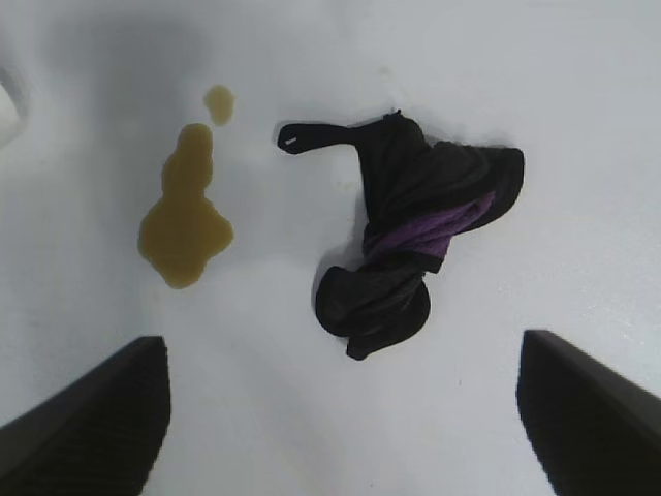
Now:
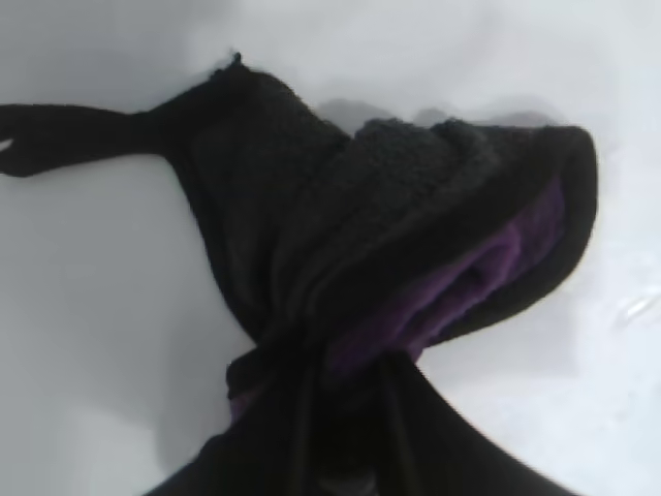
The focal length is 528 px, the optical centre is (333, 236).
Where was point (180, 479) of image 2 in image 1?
on the gripper
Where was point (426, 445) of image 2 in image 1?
on the gripper
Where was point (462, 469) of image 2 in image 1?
on the gripper
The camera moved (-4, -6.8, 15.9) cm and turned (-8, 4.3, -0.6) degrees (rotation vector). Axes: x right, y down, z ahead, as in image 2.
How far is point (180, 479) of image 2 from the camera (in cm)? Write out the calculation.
Match in image 1: it moves with the camera, so can't triangulate
Estimated depth ≈ 6.8 cm
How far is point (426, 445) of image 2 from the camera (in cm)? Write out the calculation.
Match in image 1: it moves with the camera, so can't triangulate
Estimated depth ≈ 7.5 cm
